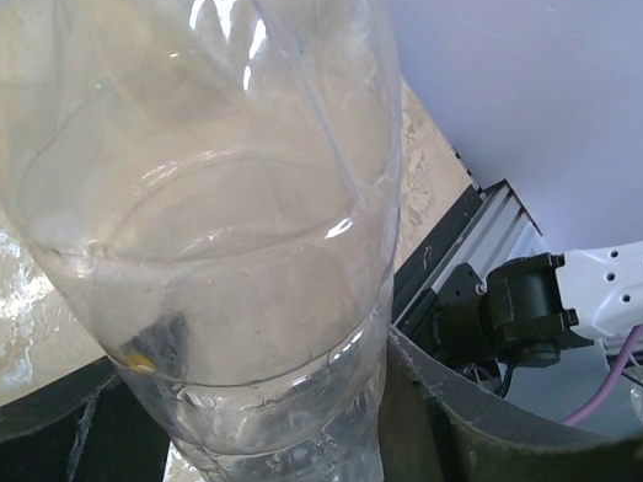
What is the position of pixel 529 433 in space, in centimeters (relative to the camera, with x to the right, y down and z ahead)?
(2.9, 2.7, 6.7)

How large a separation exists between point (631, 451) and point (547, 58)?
644 mm

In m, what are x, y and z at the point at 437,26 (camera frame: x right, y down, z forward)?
(0.151, -0.281, 0.636)

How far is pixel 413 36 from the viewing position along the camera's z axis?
2.166ft

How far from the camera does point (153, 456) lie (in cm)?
10.8

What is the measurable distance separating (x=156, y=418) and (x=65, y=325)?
22.9 centimetres

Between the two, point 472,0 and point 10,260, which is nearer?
point 10,260

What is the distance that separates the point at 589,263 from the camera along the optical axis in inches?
14.37

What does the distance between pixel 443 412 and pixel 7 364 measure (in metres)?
0.288

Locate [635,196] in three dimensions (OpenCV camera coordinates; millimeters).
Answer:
(392, -56, 611)

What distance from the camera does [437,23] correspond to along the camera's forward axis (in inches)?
25.00

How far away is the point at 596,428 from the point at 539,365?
307 millimetres

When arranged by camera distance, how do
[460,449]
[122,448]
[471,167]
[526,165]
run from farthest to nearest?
1. [471,167]
2. [526,165]
3. [122,448]
4. [460,449]

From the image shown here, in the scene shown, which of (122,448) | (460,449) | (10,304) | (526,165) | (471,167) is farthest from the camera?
(471,167)

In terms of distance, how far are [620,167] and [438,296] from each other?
0.981 ft

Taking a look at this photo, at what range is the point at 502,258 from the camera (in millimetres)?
629

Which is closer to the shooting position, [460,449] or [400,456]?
[460,449]

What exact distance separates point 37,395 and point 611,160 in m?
0.675

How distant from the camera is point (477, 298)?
18.09 inches

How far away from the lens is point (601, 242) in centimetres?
66.8

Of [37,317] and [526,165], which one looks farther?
[526,165]

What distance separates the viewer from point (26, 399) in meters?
0.082

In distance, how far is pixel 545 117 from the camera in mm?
622
